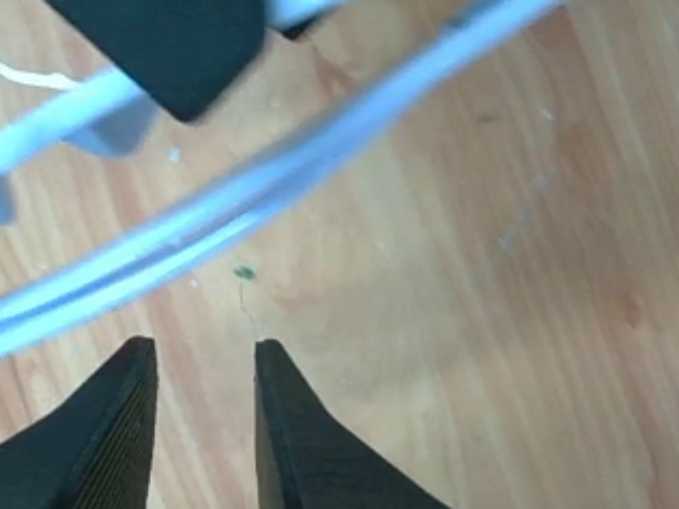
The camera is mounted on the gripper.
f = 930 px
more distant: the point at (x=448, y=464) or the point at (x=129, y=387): point at (x=448, y=464)
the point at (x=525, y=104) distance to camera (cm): 28
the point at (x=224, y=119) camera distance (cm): 29
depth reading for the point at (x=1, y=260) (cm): 30
